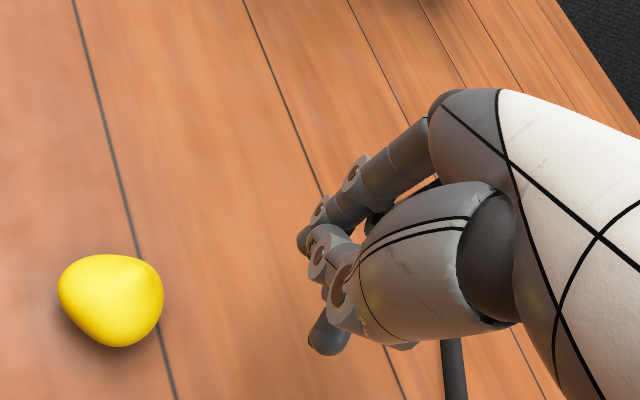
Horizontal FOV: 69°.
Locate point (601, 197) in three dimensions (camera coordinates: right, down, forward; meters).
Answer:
(0.040, 0.000, 0.067)

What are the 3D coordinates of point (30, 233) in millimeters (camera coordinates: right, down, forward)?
(-132, 15, 214)

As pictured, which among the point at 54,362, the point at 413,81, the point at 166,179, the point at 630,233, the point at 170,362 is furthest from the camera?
the point at 413,81

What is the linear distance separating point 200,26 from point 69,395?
25.3 centimetres

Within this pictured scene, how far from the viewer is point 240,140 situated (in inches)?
12.15

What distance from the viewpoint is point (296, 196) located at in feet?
1.024

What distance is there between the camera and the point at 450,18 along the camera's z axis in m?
0.591

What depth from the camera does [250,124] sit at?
0.320 m

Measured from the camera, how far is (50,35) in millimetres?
269

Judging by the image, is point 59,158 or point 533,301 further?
point 59,158

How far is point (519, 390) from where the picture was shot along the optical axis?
34.0 cm

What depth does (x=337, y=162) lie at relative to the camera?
0.350 metres

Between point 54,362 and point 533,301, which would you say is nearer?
point 533,301

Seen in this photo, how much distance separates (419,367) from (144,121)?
228 mm

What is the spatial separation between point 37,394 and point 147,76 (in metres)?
0.187

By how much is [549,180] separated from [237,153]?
9.64 inches

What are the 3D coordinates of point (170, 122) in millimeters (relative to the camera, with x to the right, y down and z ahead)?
(-91, -47, 285)

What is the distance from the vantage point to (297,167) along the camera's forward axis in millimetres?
325

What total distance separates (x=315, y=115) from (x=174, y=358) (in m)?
0.208

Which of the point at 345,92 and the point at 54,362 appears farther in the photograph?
the point at 345,92

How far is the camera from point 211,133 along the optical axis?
29.8 cm

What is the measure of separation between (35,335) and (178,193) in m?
0.099

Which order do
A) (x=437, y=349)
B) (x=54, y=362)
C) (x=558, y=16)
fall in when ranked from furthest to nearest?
(x=558, y=16), (x=437, y=349), (x=54, y=362)
